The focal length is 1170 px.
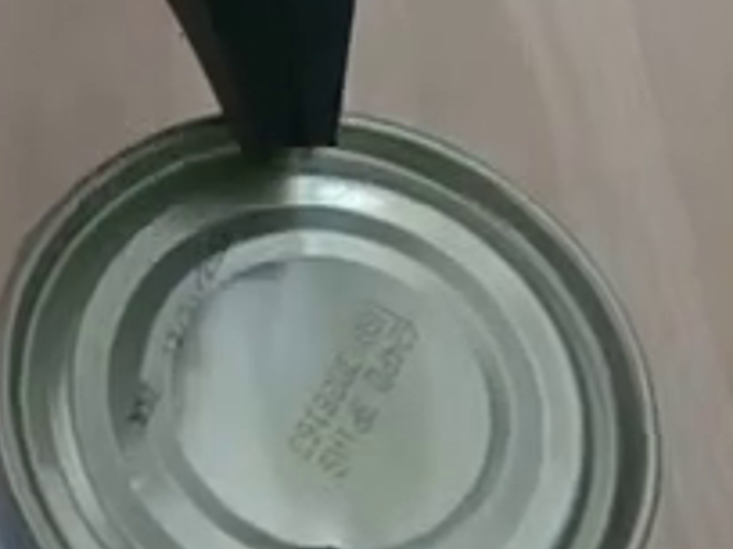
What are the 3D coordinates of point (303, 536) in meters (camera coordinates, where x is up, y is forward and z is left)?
(-0.027, 0.118, 0.007)

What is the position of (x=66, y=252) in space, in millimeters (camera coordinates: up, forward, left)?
(2, 127, 33)

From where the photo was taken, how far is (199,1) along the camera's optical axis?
0.427ft

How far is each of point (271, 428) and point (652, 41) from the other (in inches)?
5.95

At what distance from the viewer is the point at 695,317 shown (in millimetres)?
208

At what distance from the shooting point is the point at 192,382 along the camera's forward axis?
0.124 m

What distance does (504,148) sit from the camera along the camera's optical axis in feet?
0.713

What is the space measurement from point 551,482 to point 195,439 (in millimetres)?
39

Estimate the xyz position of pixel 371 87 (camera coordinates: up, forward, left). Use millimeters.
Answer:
(34, 217, 0)

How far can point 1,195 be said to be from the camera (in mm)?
184

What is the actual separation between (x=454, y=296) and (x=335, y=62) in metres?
0.030

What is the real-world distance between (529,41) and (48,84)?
3.69 inches

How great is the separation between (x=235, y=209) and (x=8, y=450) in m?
0.038

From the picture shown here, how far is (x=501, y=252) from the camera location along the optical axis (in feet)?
0.464

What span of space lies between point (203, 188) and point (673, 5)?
148 mm

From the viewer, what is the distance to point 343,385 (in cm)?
12.7

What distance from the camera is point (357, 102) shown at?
0.215m

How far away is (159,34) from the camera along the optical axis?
21.1 cm
